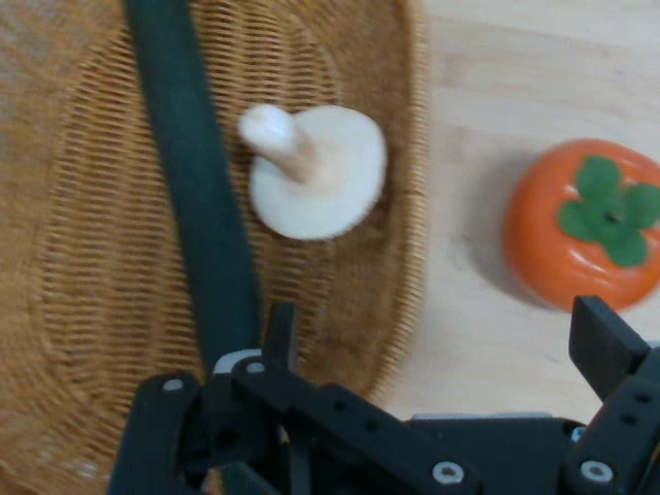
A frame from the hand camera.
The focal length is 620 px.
**From this vantage point, how far off is the spot at column 42, row 453? Measure in inches. A rough figure will do.**
Approx. 12 inches.

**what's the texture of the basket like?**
it has a woven wicker texture with rows of interlaced strands.

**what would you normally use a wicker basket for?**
holding or carrying things

**Tell me how far into the scene the spot at column 557, row 385 sits, measured from the camera. Measure in inches. A rough figure will do.**
Approx. 13 inches.

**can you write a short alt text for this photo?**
a robot gripper above a woven basket holding a mushroom and a long dark green item, with an orange fruit on the table beside it.

